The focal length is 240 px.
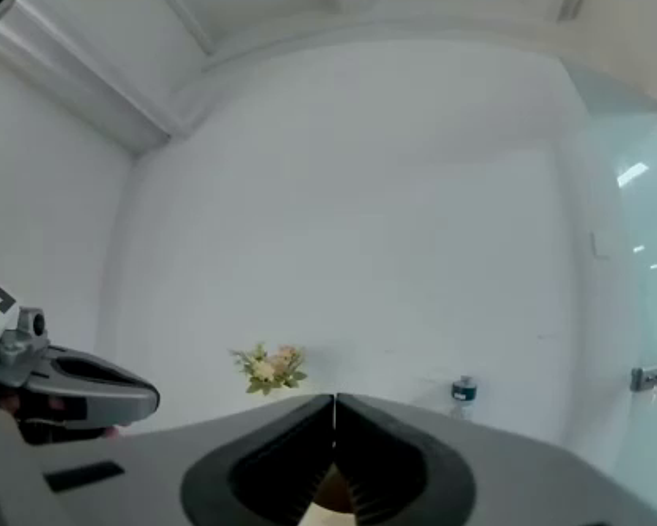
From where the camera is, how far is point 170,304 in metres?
0.944

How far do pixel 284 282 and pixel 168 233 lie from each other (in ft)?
2.330

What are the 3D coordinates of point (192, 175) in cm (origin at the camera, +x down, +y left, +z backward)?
(-45.7, 69.7, -110.6)

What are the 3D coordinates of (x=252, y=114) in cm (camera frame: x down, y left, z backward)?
(-75.9, 38.8, -109.6)

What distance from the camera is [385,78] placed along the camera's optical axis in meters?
0.933

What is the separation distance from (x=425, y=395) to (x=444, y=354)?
0.135 meters

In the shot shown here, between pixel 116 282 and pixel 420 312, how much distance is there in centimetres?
156.4

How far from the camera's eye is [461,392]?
0.534 m

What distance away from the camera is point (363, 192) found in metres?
0.817

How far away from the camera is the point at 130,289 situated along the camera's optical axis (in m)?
1.061

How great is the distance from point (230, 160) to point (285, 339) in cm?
85.5

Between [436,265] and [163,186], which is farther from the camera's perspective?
[163,186]

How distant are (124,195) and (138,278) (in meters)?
0.693

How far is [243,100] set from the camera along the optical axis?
3.803 ft

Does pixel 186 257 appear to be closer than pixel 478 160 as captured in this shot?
No

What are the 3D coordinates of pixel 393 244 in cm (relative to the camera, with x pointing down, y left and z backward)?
(-5.9, -20.6, -74.4)

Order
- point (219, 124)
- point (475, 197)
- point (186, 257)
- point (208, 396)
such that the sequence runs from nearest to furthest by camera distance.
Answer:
point (475, 197), point (208, 396), point (186, 257), point (219, 124)

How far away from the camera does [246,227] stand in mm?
917

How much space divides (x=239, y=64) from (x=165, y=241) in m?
1.265

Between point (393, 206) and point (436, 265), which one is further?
point (393, 206)

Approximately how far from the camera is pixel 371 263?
2.458ft

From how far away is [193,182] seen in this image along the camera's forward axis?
3.561ft

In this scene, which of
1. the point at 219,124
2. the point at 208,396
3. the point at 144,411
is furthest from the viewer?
the point at 219,124
